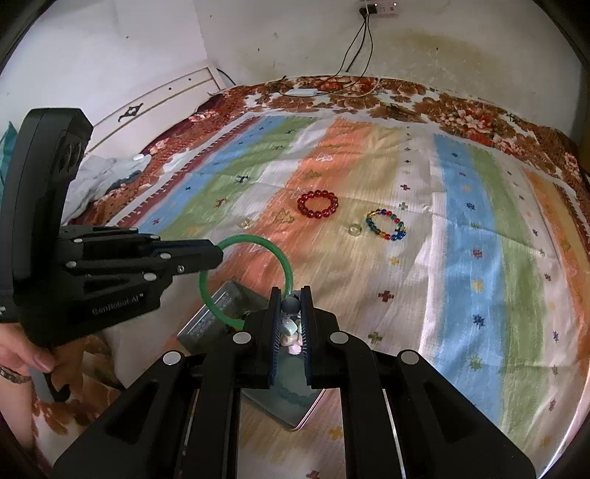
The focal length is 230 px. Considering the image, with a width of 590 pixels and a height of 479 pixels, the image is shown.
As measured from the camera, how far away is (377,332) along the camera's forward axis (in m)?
0.231

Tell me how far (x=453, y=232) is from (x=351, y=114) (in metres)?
0.560

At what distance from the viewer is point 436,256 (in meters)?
0.284

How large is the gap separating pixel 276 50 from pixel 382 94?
0.595m

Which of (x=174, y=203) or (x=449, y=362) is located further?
(x=174, y=203)

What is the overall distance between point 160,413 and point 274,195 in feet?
1.341

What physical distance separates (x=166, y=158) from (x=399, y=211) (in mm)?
722

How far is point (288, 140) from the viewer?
0.585 meters

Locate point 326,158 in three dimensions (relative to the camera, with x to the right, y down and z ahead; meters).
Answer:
(0.075, -0.190, 0.492)

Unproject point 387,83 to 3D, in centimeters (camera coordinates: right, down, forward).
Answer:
(40.5, -68.8, 74.8)

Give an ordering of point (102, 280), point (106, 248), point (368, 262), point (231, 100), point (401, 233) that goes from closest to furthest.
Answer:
point (102, 280) < point (106, 248) < point (368, 262) < point (401, 233) < point (231, 100)

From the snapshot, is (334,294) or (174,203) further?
(174,203)

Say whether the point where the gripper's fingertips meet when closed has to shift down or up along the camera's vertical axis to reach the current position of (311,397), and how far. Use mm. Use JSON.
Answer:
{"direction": "down", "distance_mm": 121}

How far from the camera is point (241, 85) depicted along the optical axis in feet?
3.293

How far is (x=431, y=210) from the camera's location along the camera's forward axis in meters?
0.337

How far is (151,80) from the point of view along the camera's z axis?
73.6 cm

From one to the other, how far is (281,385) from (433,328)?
185 millimetres

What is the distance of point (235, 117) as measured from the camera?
801mm

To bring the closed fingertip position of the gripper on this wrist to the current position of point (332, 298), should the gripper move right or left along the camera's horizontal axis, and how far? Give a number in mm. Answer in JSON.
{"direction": "right", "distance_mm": 46}

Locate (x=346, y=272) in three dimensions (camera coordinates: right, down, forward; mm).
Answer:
(70, 42, 294)

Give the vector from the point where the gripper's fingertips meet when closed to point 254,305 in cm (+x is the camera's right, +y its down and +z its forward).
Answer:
(-4.6, 3.6, 11.8)

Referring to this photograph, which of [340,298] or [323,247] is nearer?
[340,298]

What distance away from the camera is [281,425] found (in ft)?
0.561

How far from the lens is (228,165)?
1.764 ft

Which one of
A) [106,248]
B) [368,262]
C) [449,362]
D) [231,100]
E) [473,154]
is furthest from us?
[231,100]

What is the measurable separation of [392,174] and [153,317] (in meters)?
0.499

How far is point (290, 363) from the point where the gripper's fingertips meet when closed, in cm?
12.8
